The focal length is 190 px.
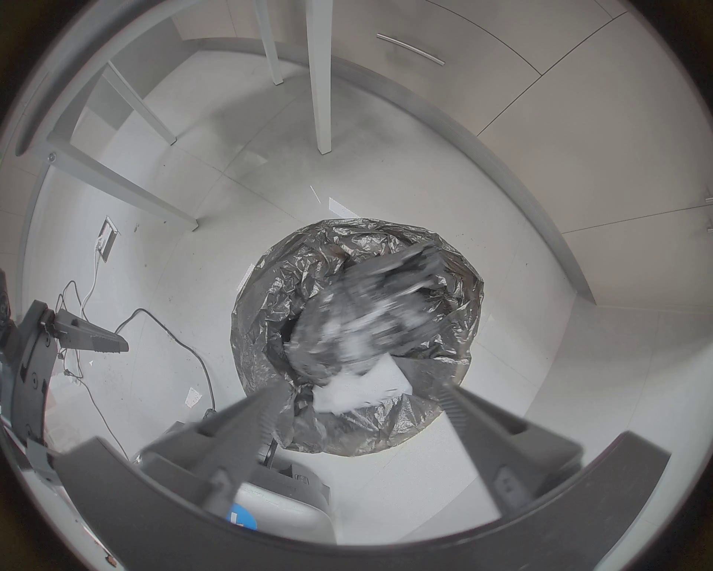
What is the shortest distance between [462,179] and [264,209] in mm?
524

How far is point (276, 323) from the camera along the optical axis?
0.456 ft

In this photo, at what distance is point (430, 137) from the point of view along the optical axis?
0.446 meters

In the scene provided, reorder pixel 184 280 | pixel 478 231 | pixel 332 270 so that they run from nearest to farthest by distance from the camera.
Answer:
pixel 332 270 → pixel 184 280 → pixel 478 231

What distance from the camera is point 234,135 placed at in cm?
37.8

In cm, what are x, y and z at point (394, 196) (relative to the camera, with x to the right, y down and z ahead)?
(9.1, -21.3, 43.0)

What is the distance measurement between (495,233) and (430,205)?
0.737 ft

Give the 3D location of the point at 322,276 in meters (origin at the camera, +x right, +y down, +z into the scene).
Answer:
(-0.027, -0.007, 0.152)

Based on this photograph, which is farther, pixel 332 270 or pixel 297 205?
pixel 297 205

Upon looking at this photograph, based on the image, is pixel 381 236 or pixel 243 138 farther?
pixel 243 138

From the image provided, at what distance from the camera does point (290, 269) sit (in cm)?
15.2

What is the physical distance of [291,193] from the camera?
401 millimetres

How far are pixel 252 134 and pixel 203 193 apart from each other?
0.199 meters

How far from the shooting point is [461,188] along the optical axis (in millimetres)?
456

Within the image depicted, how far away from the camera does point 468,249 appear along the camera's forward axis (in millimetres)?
459

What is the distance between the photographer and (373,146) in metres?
0.424

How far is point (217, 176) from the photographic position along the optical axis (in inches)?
14.80

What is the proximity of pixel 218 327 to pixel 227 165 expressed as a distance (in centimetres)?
39.7

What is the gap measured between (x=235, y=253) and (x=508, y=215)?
2.500 ft

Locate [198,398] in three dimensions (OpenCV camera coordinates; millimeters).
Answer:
(-417, 298, 368)

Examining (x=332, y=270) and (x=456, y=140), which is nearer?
(x=332, y=270)

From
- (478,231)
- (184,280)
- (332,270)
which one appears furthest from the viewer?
(478,231)

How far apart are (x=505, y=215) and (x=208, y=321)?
859 mm
